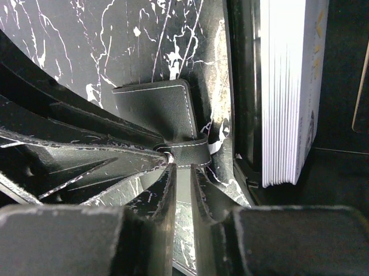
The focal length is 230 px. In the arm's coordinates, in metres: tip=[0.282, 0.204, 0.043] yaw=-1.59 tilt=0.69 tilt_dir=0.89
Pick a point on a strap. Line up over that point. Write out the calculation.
Strap: at (193, 152)
Spot straight below the gripper: (194, 160)
Offset right in the image: about -0.001 m
Offset up in the image: about 0.005 m
Image right, in the arm's axes = (cos(yaw), sin(yaw)) = (cos(-1.59), sin(-1.59)) = (-0.019, -1.000)
Image up, in the arm's axes = (-sin(yaw), cos(yaw)) = (1.000, -0.019)
Move = offset right * image right + offset up * image up = -0.001 * (-0.019, -1.000) + 0.005 * (1.000, -0.019) = (0.005, 0.001) m
Goal = tip + move = (0.282, 0.204) + (0.005, 0.001) = (0.287, 0.205) m
Distance to move = sqrt(0.005^2 + 0.001^2) = 0.005 m
Lined up before the move (within 0.02 m)? 0.005 < 0.02, so yes
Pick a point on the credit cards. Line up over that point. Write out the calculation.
Credit cards: at (288, 92)
Spot straight below the gripper: (194, 160)
Offset right in the image: about 0.058 m
Offset up in the image: about 0.065 m
Image right, in the arm's axes = (cos(yaw), sin(yaw)) = (cos(-1.59), sin(-1.59)) = (-0.019, -1.000)
Image up, in the arm's axes = (-sin(yaw), cos(yaw)) = (1.000, -0.019)
Move = offset right * image right + offset up * image up = 0.058 * (-0.019, -1.000) + 0.065 * (1.000, -0.019) = (0.064, -0.059) m
Goal = tip + move = (0.282, 0.204) + (0.064, -0.059) = (0.346, 0.145) m
Distance to move = sqrt(0.064^2 + (-0.059)^2) = 0.087 m
Lined up before the move (within 0.02 m)? 0.087 >= 0.02, so no
